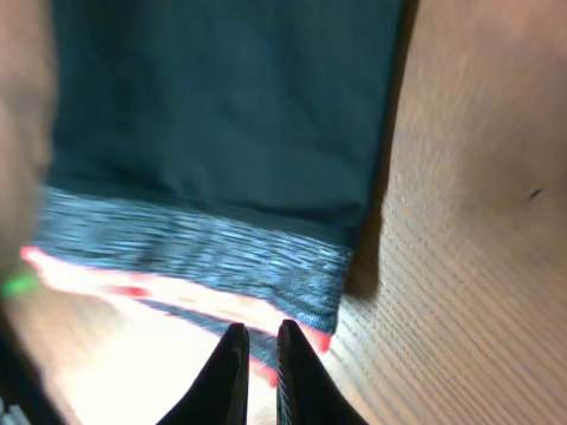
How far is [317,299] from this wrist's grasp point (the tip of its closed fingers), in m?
0.084

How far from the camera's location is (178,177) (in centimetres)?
19.4

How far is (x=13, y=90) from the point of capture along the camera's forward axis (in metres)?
0.266

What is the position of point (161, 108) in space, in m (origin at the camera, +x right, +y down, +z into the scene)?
(-0.066, -0.057, 0.204)

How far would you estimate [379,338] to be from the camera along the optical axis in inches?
7.54

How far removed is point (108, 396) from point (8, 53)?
0.258 m

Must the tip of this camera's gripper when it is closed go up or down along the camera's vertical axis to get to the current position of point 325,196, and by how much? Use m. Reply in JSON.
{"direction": "up", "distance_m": 0.042}

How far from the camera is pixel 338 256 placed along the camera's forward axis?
174 mm

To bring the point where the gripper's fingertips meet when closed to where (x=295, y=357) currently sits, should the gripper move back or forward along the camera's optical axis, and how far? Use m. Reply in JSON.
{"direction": "back", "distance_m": 0.022}

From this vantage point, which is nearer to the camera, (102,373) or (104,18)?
(104,18)

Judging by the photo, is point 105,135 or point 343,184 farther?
point 105,135

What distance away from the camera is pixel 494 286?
0.557 ft

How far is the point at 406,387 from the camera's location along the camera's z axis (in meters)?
0.190

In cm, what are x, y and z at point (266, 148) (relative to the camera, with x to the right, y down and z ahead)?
(-0.9, -3.2, 19.0)

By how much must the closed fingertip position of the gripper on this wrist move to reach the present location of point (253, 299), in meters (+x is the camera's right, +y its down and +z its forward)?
(-0.009, 0.008, 0.091)

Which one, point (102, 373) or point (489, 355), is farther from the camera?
point (102, 373)

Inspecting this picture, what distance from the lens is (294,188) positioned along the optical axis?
0.183 meters

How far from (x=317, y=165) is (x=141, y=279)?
0.342 feet

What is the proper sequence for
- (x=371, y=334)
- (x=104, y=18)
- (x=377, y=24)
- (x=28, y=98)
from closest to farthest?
(x=377, y=24), (x=371, y=334), (x=104, y=18), (x=28, y=98)

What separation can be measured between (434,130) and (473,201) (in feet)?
0.114

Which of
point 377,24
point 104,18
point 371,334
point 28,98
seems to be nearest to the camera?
point 377,24

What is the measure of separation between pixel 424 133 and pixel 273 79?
77mm

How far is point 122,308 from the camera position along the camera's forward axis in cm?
25.4

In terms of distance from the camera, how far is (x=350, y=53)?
0.581 ft

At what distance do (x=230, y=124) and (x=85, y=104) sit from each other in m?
0.086

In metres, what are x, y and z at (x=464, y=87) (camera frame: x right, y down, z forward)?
(0.076, -0.052, 0.164)

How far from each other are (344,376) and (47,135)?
24.8cm
